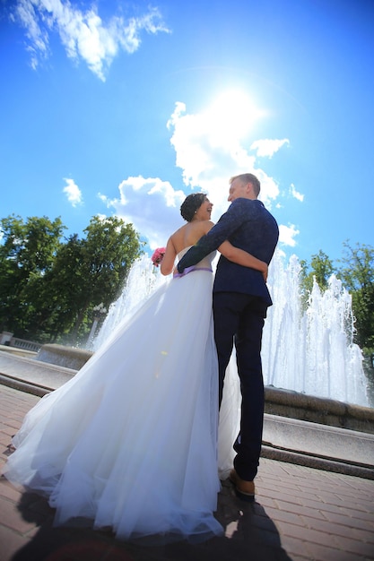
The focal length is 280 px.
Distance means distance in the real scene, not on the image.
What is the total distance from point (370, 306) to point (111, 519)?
26.9m

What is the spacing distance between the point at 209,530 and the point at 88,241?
87.8 ft

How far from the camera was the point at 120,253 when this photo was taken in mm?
26312

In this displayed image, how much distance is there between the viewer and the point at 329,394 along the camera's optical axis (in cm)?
1059

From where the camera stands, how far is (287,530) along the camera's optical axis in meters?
1.61

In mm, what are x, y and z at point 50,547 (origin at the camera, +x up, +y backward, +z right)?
(-1013, -1062, -517)

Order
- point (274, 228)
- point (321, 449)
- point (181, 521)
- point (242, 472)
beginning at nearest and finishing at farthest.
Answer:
point (181, 521) → point (242, 472) → point (274, 228) → point (321, 449)

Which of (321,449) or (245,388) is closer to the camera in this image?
(245,388)

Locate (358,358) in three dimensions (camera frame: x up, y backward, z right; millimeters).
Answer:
(-4252, -15344, 9389)

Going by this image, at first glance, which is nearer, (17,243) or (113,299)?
(113,299)

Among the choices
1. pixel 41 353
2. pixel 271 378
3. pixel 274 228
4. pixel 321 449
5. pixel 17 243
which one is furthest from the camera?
pixel 17 243

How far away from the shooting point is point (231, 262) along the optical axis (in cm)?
215

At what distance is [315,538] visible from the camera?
156cm

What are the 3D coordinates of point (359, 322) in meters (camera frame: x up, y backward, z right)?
(-3.38, -22.66, 13.94)

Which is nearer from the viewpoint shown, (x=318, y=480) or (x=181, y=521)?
(x=181, y=521)

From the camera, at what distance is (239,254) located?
6.90ft

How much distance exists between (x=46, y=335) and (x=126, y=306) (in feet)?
94.6

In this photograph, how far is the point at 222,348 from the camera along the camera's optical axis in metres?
2.04

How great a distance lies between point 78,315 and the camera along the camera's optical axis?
25391 millimetres

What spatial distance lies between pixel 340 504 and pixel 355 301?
992 inches

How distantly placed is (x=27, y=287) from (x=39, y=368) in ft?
75.2

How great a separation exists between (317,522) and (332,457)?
212cm

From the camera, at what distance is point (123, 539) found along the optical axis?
3.89 feet
